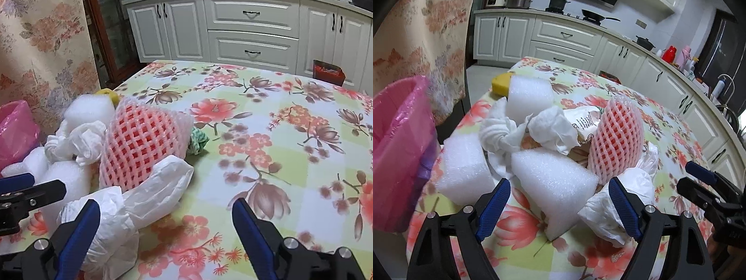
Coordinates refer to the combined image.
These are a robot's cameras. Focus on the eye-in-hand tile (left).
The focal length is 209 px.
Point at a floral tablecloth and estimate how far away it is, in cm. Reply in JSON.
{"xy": [318, 163], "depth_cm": 21.0}
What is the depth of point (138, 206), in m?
0.150
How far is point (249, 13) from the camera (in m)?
1.195
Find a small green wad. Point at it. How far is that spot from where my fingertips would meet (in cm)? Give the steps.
Where the fingertips would meet: pixel (167, 206), depth ≈ 12.9 cm
Small green wad: pixel (198, 143), depth ≈ 25.0 cm
Ahead = object depth − fingertip depth = 25.0 − 12.9 = 12.1 cm
Right of the fingertips ≈ 3.8 cm
Down from the fingertips ≈ -4.3 cm
Total distance = √(ahead² + right² + down²) = √(12.1² + 3.8² + (-4.3)²) = 13.4 cm
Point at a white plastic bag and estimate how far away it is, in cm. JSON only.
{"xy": [134, 207], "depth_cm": 15.0}
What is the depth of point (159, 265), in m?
0.171
